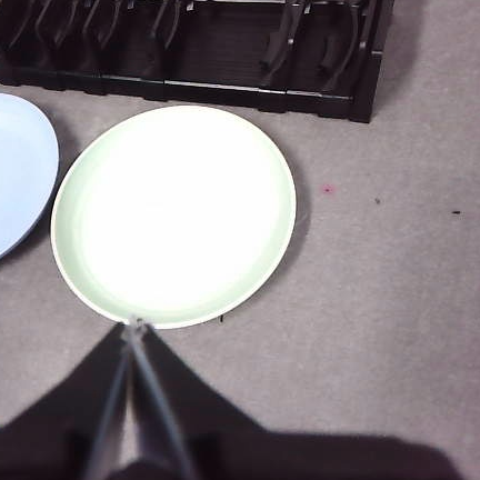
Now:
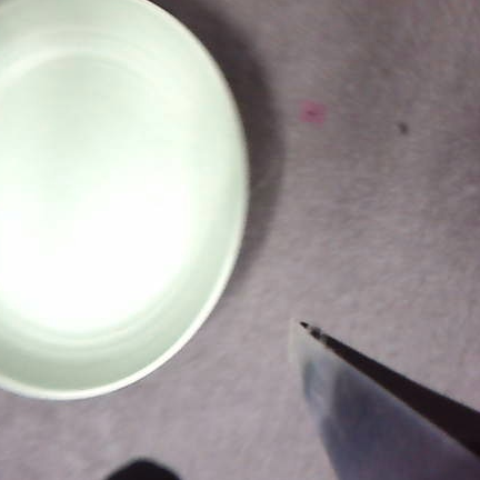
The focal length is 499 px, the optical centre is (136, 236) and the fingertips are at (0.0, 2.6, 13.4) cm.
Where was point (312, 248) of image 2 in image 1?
[327, 258]
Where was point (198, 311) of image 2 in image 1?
[252, 286]
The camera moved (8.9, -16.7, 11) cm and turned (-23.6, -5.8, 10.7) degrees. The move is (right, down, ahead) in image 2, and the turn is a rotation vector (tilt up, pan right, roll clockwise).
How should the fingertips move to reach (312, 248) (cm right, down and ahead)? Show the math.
Match in image 1: (327, 258)
Lens distortion: small
Corrected for the turn = (327, 258) rotated by (23.6, 5.8, -10.7) degrees = (388, -8)
Disparity in y = -8 - 248 = -256 px
Pixels from centre = -8 - 236 = -244 px
Depth = (focal length * move down - pixels from centre * move ahead) / disparity = (499 * (-16.7) - (-244) * 11) / (-256) = (-8333.3 - (-2684)) / (-256) = -5649.3 / (-256) = 22.1 cm
Right of the camera = (x - centre x) * depth / focal length = (312 - 136) * 22.1 / 499 = 7.8 cm
Down from the camera = (y - centre y) * depth / focal length = (248 - 236) * 22.1 / 499 = 0.5 cm
Offset = (right, down, depth) - fingertips = (7.8, 0.5, 22.1) - (0.0, 2.6, 13.4) = (7.8, -2.1, 8.7) cm
Would the fingertips close on that exact spot? no
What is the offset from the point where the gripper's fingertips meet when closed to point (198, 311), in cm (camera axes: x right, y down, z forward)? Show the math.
Match in image 1: (252, 286)
Lens distortion: small
Corrected for the turn = (252, 286) rotated by (23.6, 5.8, -10.7) degrees = (303, 44)
Disparity in y = 44 - 311 = -267 px
Pixels from centre = 44 - 236 = -192 px
Depth = (focal length * move down - pixels from centre * move ahead) / disparity = (499 * (-16.7) - (-192) * 11) / (-267) = (-8333.3 - (-2112)) / (-267) = -6221.3 / (-267) = 23.3 cm
Right of the camera = (x - centre x) * depth / focal length = (198 - 136) * 23.3 / 499 = 2.9 cm
Down from the camera = (y - centre y) * depth / focal length = (311 - 236) * 23.3 / 499 = 3.5 cm
Offset = (right, down, depth) - fingertips = (2.9, 3.5, 23.3) - (0.0, 2.6, 13.4) = (2.9, 0.9, 9.9) cm
Would the fingertips close on that exact spot? no
